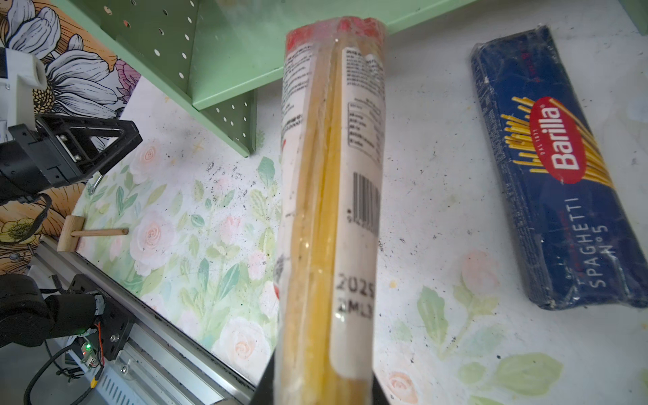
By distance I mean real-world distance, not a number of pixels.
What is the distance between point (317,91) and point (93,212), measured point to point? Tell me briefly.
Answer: They're about 26 inches apart.
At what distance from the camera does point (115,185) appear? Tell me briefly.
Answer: Maybe 20 inches.
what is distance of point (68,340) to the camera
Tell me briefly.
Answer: Around 17 inches.
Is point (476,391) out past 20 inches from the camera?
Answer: No
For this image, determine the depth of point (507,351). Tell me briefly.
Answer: Looks like 8 inches.
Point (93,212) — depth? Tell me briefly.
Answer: The depth is 20 inches.
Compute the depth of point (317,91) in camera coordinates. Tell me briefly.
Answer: About 4 inches.
